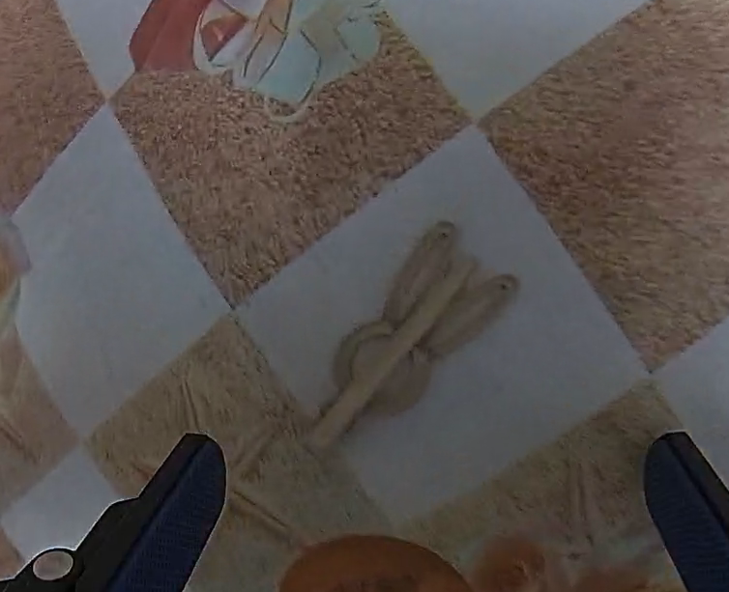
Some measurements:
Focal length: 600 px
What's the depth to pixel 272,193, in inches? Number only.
5.1
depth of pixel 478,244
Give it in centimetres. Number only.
11.9
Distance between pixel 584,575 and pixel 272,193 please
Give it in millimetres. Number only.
113
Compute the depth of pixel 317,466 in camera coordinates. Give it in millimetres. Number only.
136
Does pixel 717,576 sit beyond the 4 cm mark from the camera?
yep
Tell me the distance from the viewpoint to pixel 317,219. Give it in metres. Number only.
0.128
